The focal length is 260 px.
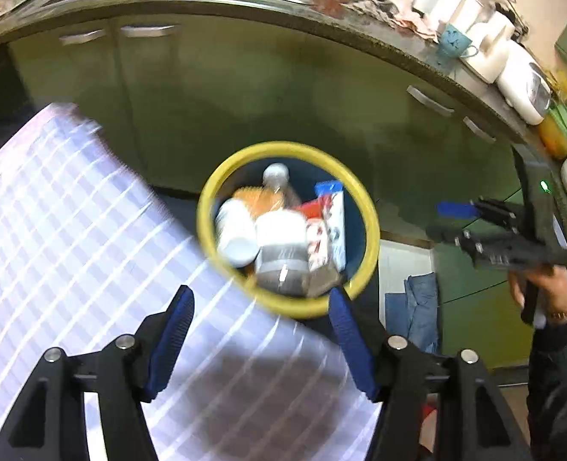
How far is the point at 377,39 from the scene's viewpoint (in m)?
0.370

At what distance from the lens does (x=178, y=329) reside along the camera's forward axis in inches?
3.64

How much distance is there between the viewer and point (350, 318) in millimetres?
95

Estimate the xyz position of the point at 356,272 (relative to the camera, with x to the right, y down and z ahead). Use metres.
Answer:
(0.093, 0.053, 0.320)

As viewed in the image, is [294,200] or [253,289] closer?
[253,289]

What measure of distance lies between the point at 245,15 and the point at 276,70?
0.142 meters

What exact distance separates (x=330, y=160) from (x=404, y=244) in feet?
3.282

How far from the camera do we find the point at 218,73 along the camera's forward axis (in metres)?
0.479

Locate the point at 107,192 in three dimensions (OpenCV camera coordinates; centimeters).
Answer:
(-17.6, -3.8, 21.9)

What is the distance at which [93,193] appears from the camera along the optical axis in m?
0.214

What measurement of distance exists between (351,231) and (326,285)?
9.4 cm

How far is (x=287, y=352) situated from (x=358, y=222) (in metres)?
0.220

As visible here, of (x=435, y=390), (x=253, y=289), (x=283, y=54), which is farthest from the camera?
(x=283, y=54)

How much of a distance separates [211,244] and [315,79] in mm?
415

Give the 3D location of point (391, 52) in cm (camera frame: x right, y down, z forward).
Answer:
(21.6, -33.5, 38.7)

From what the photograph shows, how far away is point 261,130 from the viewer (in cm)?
64.0

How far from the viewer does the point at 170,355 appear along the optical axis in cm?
8.1

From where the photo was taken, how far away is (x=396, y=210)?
0.937 metres

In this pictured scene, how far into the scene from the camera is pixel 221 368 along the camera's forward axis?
0.630ft

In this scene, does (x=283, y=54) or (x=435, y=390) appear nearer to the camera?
(x=435, y=390)

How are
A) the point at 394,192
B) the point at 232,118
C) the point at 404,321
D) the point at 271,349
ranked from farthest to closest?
the point at 404,321 → the point at 394,192 → the point at 232,118 → the point at 271,349

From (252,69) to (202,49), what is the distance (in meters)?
0.115

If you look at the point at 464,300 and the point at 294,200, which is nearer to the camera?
the point at 294,200
